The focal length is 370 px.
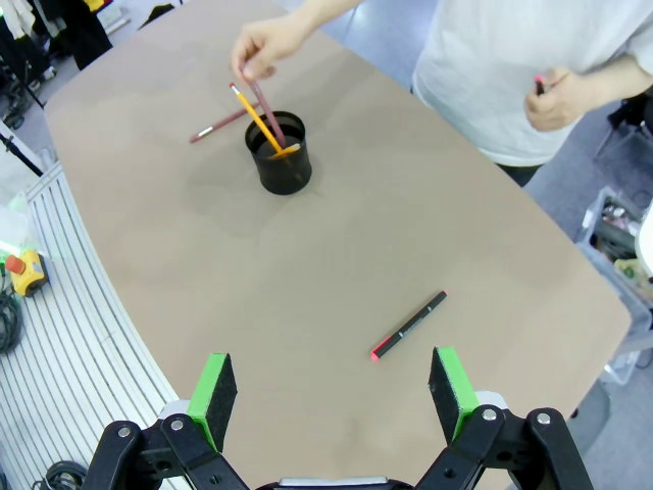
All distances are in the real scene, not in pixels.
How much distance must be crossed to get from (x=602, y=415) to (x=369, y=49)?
2321 mm

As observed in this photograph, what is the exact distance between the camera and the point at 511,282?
1.615 ft

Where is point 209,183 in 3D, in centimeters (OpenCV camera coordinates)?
(-18.8, -11.3, 57.2)

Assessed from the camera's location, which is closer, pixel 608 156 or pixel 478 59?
pixel 478 59

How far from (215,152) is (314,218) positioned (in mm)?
214

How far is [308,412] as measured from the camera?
1.473 feet

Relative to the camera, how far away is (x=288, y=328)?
489 mm

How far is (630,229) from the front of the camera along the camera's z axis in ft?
3.975

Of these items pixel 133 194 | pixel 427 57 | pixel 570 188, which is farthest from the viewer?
pixel 570 188

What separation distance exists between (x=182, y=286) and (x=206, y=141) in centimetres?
25.7

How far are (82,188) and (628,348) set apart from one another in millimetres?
2011

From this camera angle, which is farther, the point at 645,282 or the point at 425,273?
the point at 645,282

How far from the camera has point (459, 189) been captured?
545 mm

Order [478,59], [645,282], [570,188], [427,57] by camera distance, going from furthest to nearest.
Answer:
1. [570,188]
2. [645,282]
3. [427,57]
4. [478,59]

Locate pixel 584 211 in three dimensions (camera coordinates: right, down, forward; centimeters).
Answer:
(126.2, -20.4, 150.9)

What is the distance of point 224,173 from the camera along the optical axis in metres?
0.576

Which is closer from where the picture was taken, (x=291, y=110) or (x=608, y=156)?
(x=291, y=110)

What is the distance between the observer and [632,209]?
1254 millimetres

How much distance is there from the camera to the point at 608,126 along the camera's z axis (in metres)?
1.712

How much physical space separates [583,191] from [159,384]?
194.0cm

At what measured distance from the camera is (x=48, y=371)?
605 mm

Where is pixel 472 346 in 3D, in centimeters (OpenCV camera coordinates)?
(19.7, 12.6, 46.6)

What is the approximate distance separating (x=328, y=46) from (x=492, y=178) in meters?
0.415
